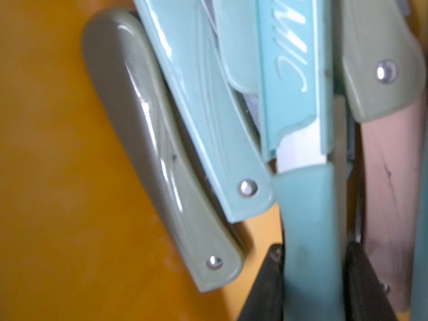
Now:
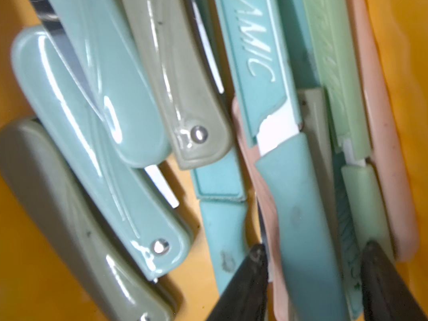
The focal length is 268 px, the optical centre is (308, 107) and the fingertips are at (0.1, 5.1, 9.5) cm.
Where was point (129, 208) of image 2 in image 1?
[223, 138]
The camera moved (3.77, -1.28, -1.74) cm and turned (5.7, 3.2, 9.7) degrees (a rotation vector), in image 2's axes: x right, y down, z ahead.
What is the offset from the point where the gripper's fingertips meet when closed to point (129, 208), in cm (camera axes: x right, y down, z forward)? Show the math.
Same point in image 1: (223, 138)
Lens distortion: small
Corrected for the turn = (223, 138) rotated by (-5.7, -3.2, -9.7) degrees = (213, 182)
Shift in x = 213 - 129 = 84 px
Pixels from centre = 213 - 308 = -95 px
Depth = (focal length × move right - pixels from centre × move ahead) / shift = (268 × 3.77 - (-95) × (-1.74)) / 84 = (1010.36 - 165.3) / 84 = 845.06 / 84 = 10.1 cm
Right of the camera ≈ -6.7 cm
Down from the camera ≈ 3.6 cm
Offset = (right, down, depth) - fingertips = (-6.7, 3.6, 10.1) - (0.1, 5.1, 9.5) = (-6.8, -1.5, 0.6) cm
Between the fingers? no
